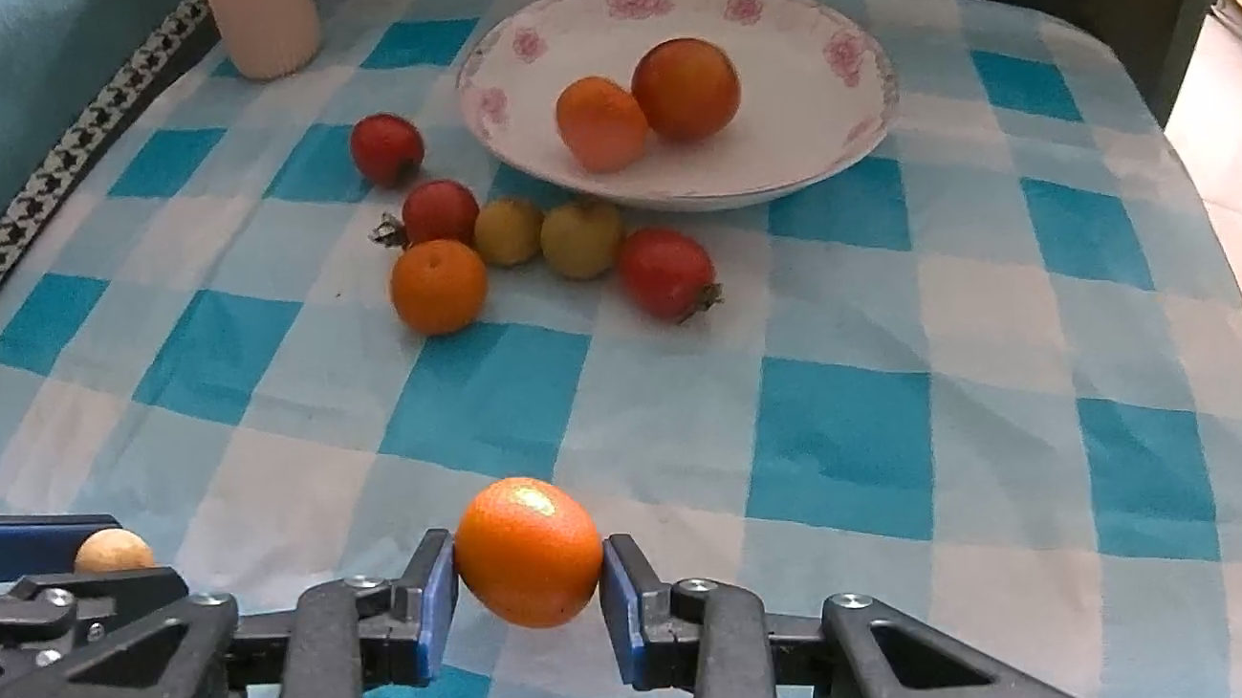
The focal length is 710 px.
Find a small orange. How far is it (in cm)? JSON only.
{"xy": [528, 551], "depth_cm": 13.1}
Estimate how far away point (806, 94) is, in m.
0.28
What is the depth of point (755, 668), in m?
0.07
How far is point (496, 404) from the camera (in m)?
0.22
